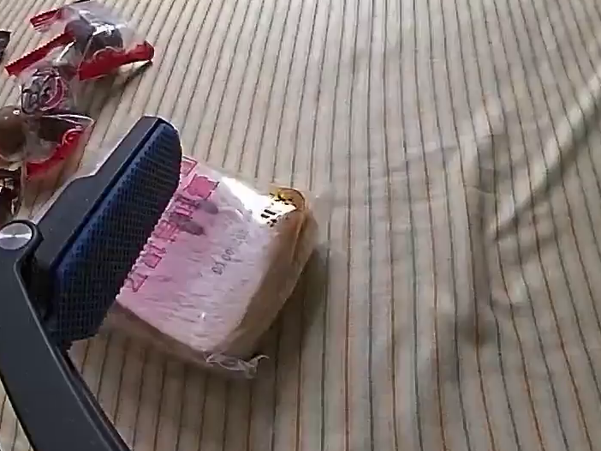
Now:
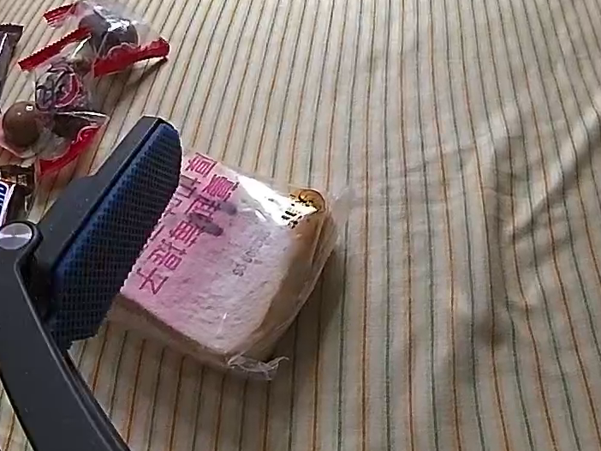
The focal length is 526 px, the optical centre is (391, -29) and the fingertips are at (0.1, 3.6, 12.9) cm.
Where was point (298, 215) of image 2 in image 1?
[277, 214]
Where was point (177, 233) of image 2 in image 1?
[158, 232]
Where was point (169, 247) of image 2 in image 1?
[150, 246]
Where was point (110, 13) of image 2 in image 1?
[94, 17]
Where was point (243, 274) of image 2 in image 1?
[223, 273]
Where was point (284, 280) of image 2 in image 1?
[265, 279]
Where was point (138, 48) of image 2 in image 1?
[123, 52]
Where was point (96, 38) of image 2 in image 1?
[81, 42]
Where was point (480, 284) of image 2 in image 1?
[464, 282]
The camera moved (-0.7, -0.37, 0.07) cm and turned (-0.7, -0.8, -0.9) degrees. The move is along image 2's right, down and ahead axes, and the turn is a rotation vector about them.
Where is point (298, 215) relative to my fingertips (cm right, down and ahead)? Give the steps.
Match in image 1: (277, 214)
Lens distortion: too large to triangulate
Depth ≈ 18.9 cm
Right of the camera ≈ -3.7 cm
Down from the camera ≈ 9.6 cm
From the fingertips = (right, down, depth) - fingertips = (-3.7, 9.6, 18.9) - (0.1, 3.6, 12.9) = (-3.8, 6.0, 6.0) cm
If I closed now, would that point be between the fingertips? no
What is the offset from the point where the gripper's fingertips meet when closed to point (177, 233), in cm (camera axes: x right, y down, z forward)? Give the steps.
Match in image 1: (158, 232)
Lens distortion: too large to triangulate
Depth ≈ 18.0 cm
Right of the camera ≈ -8.6 cm
Down from the camera ≈ 10.5 cm
From the fingertips = (right, down, depth) - fingertips = (-8.6, 10.5, 18.0) - (0.1, 3.6, 12.9) = (-8.7, 6.9, 5.1) cm
If I closed now, would that point be between the fingertips? no
